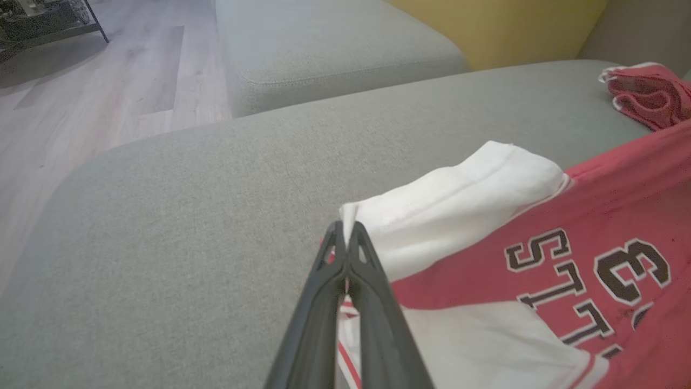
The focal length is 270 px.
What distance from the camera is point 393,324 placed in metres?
0.061

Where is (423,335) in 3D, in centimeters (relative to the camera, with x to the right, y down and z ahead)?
(5.3, 9.8, 17.4)

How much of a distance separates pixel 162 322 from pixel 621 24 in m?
1.036

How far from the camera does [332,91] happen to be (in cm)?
55.8

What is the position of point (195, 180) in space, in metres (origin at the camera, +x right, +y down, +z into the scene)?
(-0.157, -0.008, 0.276)

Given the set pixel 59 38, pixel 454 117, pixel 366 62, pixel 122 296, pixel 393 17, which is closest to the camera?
pixel 122 296

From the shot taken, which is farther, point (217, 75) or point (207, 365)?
point (217, 75)

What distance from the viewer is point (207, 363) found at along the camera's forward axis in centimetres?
16.7

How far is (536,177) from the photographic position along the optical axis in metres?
0.132

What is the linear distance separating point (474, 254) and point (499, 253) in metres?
0.022

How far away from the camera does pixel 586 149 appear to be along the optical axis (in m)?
0.299

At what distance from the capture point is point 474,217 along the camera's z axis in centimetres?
13.1

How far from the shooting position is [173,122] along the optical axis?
3.205ft

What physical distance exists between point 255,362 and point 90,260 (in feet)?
0.584

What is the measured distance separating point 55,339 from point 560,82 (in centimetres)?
68.8

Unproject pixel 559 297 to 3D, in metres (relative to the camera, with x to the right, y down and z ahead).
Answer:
(0.160, 0.082, 0.191)

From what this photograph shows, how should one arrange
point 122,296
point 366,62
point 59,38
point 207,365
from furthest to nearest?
1. point 59,38
2. point 366,62
3. point 122,296
4. point 207,365

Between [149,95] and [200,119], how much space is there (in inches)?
13.82

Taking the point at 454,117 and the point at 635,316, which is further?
the point at 454,117

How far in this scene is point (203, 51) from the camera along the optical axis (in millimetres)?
1412

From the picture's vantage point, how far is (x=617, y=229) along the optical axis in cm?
22.2

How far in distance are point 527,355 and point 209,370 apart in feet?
0.665

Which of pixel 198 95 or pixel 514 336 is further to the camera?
pixel 198 95
